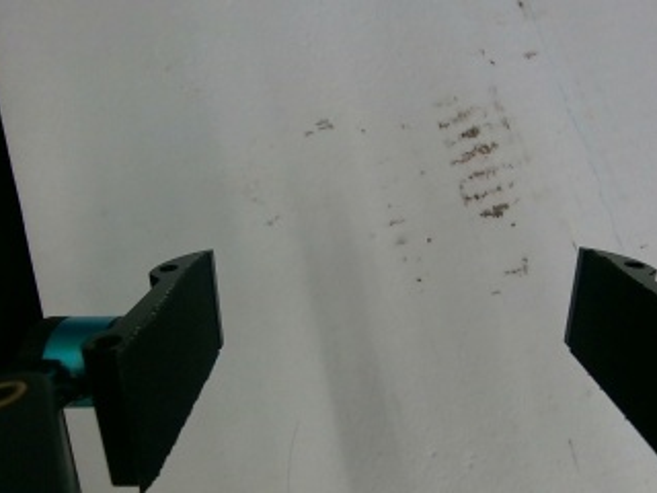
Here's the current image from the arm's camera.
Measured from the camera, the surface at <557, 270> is 235 mm away.
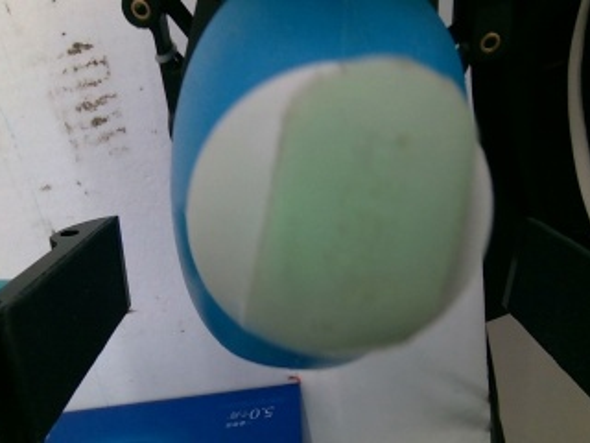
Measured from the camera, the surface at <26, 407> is 61 mm away.
